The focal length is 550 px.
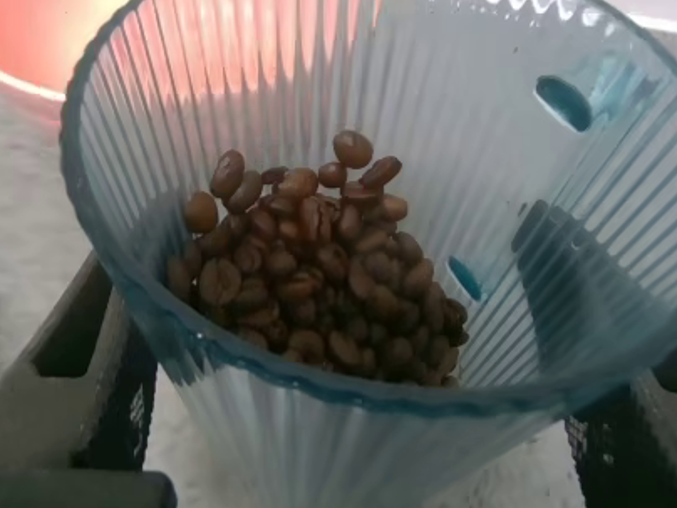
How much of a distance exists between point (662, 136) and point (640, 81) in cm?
1.2

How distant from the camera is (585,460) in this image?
94 millimetres

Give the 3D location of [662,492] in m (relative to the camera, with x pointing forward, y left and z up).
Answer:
(0.075, -0.043, -0.032)

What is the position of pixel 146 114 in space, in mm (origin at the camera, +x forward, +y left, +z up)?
(101, 37, 27)

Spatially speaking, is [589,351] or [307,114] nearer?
[589,351]

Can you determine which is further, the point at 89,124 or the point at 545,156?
the point at 545,156

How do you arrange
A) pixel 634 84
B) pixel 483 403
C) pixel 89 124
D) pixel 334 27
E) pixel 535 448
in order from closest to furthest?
pixel 483 403 < pixel 89 124 < pixel 634 84 < pixel 334 27 < pixel 535 448

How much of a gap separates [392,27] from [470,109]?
27mm

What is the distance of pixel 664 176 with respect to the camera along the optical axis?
96mm

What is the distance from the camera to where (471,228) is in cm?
14.4

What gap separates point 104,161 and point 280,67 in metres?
0.054

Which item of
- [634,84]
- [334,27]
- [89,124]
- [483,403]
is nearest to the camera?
[483,403]

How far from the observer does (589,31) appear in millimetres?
110

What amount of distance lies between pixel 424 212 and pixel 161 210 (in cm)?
7.2

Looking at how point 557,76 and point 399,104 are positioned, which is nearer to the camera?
point 557,76

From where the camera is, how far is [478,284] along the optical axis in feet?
0.474

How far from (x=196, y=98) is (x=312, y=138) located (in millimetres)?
35

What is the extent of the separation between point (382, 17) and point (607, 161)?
58 mm

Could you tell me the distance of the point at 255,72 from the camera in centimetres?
12.3

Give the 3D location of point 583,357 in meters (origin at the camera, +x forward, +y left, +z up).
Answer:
(0.100, -0.043, -0.018)

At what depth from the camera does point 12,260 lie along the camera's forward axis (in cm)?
20.5

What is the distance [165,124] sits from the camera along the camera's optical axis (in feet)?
0.355

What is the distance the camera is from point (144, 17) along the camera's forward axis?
0.096m
